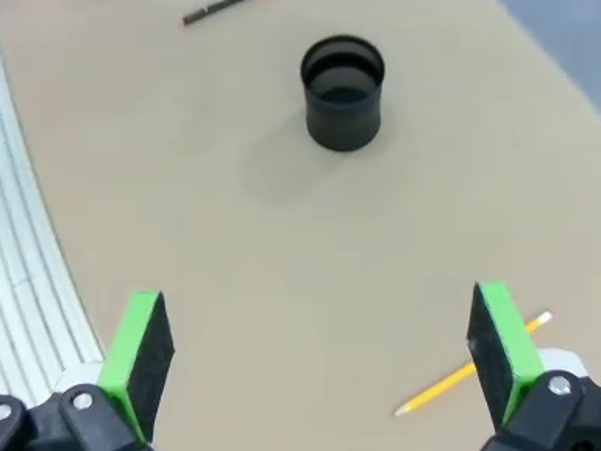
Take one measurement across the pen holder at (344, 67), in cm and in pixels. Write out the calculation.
Physical span ≈ 12.2 cm
Edge pixels: (342, 35), (342, 150)
Span in the image = 150 − 35 = 115 px
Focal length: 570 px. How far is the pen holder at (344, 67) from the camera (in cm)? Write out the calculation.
Distance from the camera = focal length × physical span / span in the image = 570 × 12.2 / 115 = 60.5 cm
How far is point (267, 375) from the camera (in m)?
0.511
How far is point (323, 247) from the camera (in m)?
0.565
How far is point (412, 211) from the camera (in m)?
0.576
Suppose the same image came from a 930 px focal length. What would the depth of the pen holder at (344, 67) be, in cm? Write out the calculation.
Distance from the camera = focal length × physical span / span in the image = 930 × 12.2 / 115 = 98.7 cm
